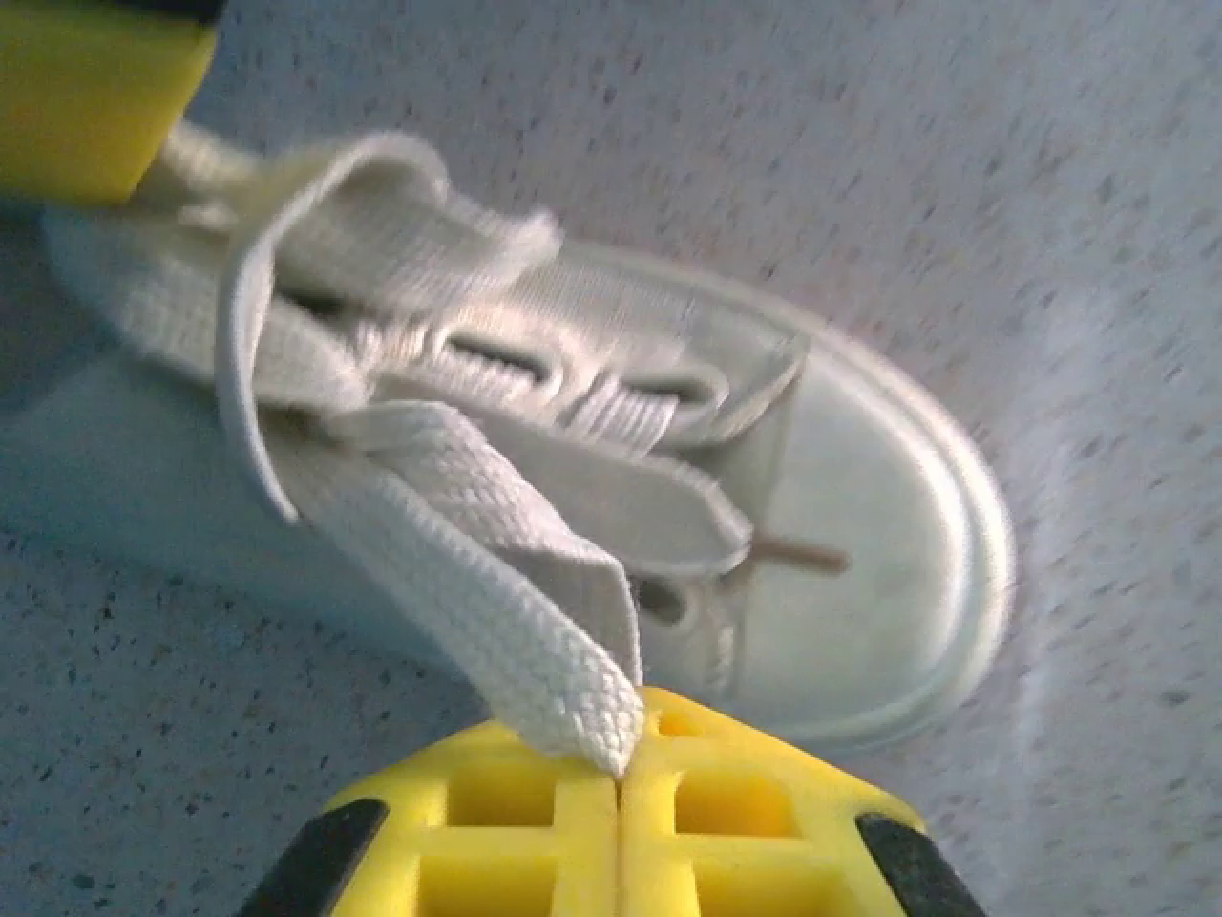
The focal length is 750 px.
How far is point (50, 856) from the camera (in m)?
0.175
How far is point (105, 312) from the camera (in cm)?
10.1
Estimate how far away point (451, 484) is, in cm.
8.8
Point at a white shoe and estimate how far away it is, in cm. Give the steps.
Location: (333, 297)
Endpoints: (52, 264), (989, 659)
Apparent span = √((989 − 52)² + (659 − 264)²) = 1017 px
Actual span ≈ 16.0 cm
Depth = focal length × actual span / apparent span = 750 × 16.0 / 1017 = 11.8 cm
